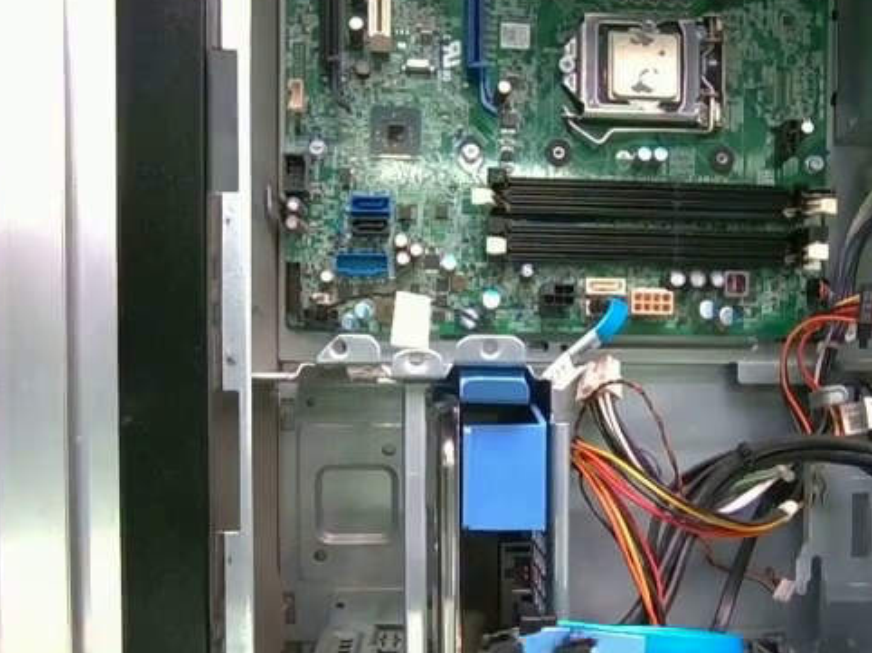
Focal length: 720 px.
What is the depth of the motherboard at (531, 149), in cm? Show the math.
Physical size ≈ 24.8 cm
Opposite edges: (283, 149), (825, 149)
Size in the image = 825 - 283 = 542 px
Distance = focal length · physical size / size in the image = 720 · 24.8 / 542 = 32.9 cm
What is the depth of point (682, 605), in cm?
34.5
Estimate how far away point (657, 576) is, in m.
0.274
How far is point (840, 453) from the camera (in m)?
0.265
